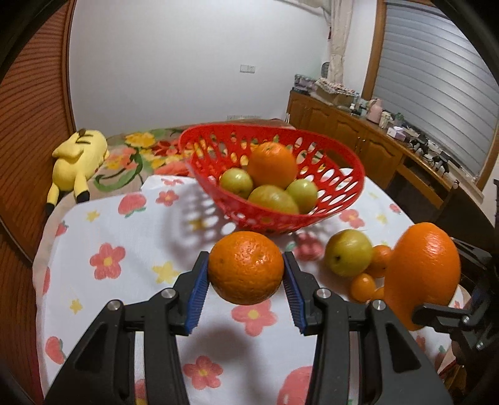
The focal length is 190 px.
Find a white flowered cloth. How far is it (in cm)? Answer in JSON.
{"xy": [125, 248], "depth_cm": 20.0}
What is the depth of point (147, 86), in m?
1.39
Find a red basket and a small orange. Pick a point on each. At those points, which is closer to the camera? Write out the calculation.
Red basket: pixel (220, 146), depth ≈ 30.6 cm
Small orange: pixel (273, 165), depth ≈ 25.7 cm
Comparison: 25.7 < 30.6
Closer: small orange
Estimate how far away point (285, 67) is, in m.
1.74
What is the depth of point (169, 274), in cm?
18.8
